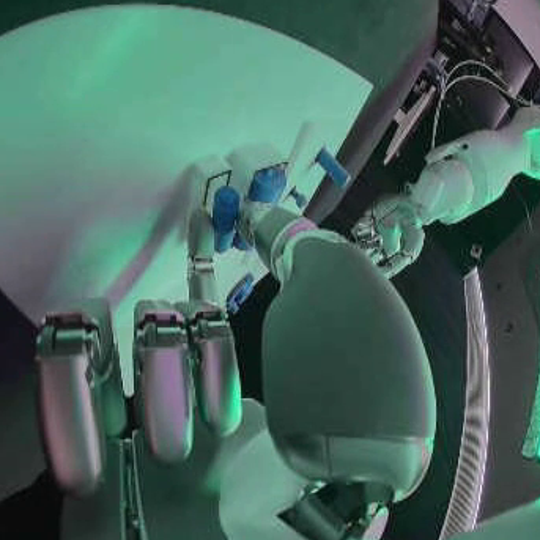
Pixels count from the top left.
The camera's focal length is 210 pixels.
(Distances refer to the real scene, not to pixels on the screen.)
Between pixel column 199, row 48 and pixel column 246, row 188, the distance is 8 cm.
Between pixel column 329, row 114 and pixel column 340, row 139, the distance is 9 cm.
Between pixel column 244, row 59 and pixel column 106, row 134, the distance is 8 cm.
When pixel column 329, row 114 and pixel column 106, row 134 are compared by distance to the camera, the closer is pixel column 106, row 134.
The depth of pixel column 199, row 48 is 7 cm.
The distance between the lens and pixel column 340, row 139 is 29 cm.
